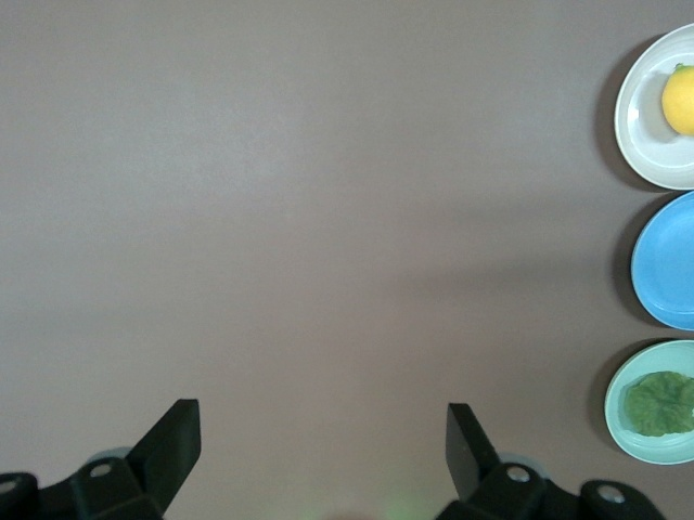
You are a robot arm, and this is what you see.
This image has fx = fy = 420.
Prompt: What's the camera depth reading for the surface at [203, 86]? [m] Round it.
Response: 0.54

Prompt: What's the camera depth reading for the surface at [421, 436]? [m] Round it.
Response: 0.64

Prompt: What's the camera depth reading for the surface at [17, 489]? [m] Round it.
Response: 0.09

Prompt: What's the camera depth reading for the surface at [372, 489]? [m] Round it.
Response: 0.66

Prompt: What's the camera depth reading for the surface at [279, 285]? [m] Round it.
Response: 0.60

